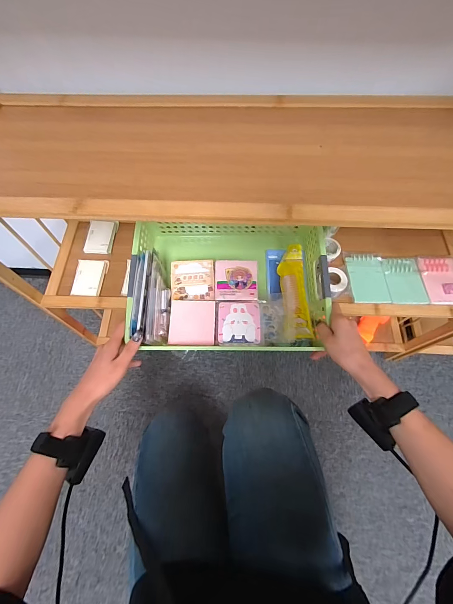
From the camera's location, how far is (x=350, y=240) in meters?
0.665

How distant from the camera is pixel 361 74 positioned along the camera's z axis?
52.0 centimetres

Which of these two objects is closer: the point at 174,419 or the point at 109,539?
the point at 174,419

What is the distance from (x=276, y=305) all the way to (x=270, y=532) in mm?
345

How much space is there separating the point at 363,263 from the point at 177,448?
1.789ft

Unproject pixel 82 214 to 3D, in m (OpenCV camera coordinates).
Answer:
(-0.162, -0.098, 0.326)

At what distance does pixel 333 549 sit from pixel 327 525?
3.4 cm

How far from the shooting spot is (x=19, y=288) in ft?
1.704

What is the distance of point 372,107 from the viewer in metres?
0.404

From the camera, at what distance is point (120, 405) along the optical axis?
2.917ft

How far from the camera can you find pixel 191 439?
628mm

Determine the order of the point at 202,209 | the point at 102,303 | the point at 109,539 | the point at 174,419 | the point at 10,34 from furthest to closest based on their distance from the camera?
the point at 109,539 > the point at 174,419 > the point at 102,303 > the point at 10,34 > the point at 202,209

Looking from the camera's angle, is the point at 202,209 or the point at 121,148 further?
the point at 121,148

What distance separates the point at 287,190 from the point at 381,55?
373 millimetres

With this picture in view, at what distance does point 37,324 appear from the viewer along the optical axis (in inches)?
38.85

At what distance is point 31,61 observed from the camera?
1.416ft

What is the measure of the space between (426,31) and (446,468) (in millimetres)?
616

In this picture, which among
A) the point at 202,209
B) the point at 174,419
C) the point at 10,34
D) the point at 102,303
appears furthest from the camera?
the point at 174,419

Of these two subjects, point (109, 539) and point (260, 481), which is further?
point (109, 539)

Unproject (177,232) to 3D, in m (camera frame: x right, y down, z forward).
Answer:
(-0.101, -0.143, 0.601)

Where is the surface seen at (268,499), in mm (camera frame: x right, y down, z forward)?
(62, 292, 448)

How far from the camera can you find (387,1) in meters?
0.441

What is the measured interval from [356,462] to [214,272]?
27.44 inches
